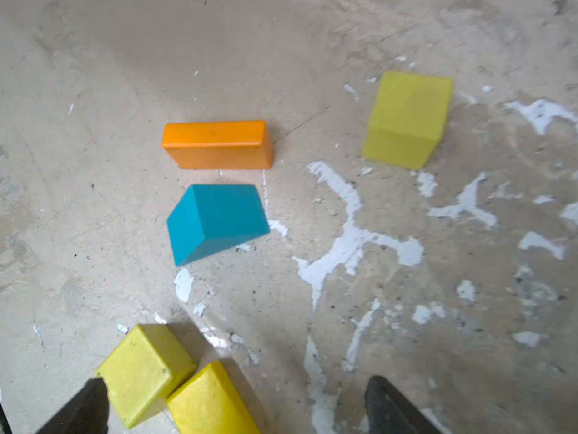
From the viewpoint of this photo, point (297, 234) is 7in away.
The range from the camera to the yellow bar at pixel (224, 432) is 5in.
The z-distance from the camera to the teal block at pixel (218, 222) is 6in.
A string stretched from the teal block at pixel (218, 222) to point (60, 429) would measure 4in.
